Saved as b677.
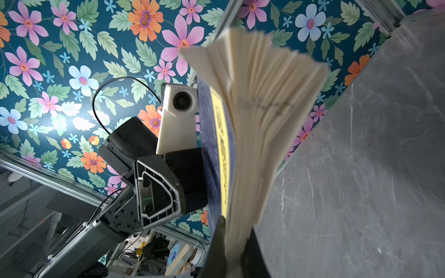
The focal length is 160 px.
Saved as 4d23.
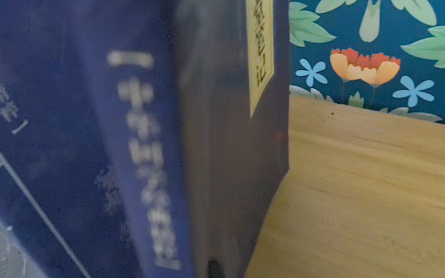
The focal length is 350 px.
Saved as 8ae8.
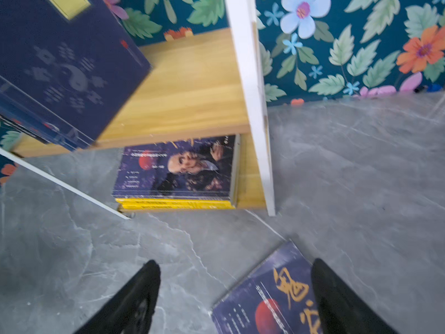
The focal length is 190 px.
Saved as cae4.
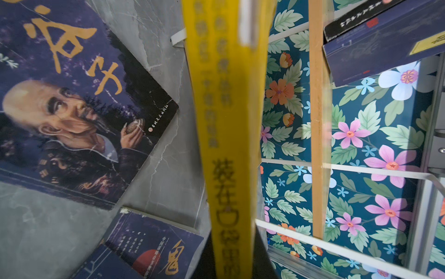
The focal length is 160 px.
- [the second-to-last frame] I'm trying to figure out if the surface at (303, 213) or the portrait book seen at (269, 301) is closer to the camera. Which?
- the portrait book seen at (269, 301)
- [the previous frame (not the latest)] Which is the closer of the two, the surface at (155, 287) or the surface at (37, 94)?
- the surface at (155, 287)
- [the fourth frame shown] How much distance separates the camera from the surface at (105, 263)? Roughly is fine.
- 16 cm
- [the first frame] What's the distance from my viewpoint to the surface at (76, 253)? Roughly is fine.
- 25 cm
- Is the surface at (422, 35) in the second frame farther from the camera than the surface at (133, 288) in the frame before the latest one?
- yes
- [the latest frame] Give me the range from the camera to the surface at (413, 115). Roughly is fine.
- 34 cm
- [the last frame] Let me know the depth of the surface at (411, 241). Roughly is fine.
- 38 cm
